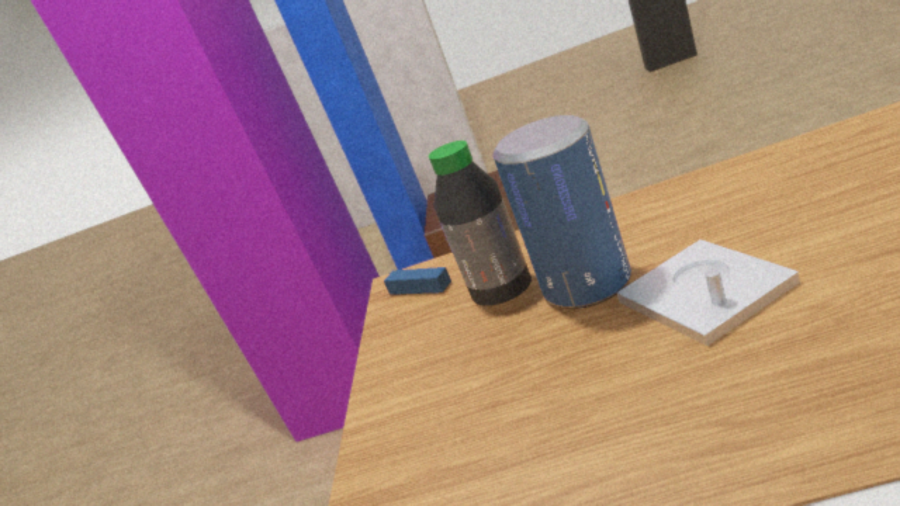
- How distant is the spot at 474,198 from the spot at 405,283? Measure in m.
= 0.130
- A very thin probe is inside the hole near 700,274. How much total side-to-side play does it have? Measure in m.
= 0.036
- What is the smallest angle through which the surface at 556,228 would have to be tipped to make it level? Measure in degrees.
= 90
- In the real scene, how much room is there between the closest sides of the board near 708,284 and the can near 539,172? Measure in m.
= 0.006
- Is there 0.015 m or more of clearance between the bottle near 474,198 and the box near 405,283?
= yes
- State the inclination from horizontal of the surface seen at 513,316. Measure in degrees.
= 0
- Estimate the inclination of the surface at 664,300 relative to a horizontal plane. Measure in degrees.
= 0
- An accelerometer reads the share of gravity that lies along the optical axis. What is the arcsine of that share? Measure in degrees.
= 24
